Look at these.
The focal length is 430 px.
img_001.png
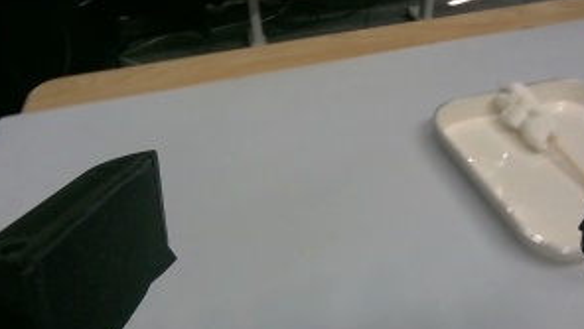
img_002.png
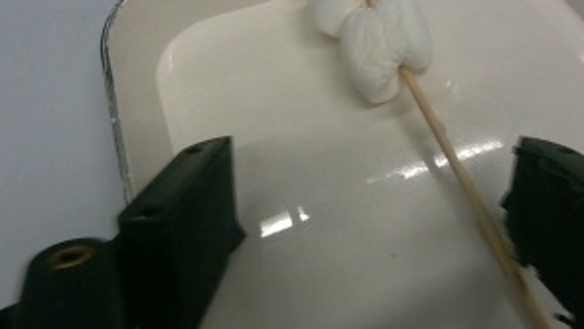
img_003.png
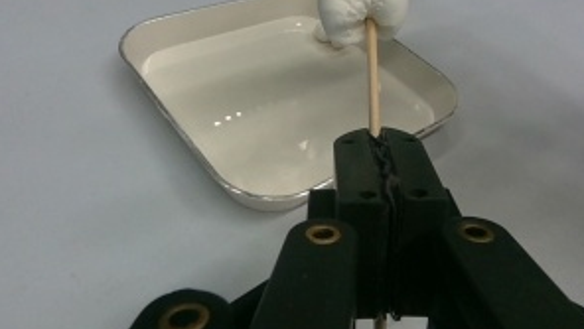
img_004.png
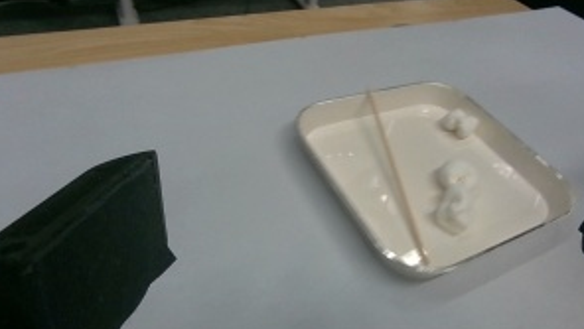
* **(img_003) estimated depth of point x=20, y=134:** 8 inches
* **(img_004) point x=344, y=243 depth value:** 10 inches
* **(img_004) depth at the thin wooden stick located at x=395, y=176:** 11 inches
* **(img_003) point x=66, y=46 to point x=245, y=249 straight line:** 7 inches
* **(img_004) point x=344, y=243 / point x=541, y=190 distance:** 6 inches
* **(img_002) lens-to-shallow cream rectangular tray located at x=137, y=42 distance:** 5 inches
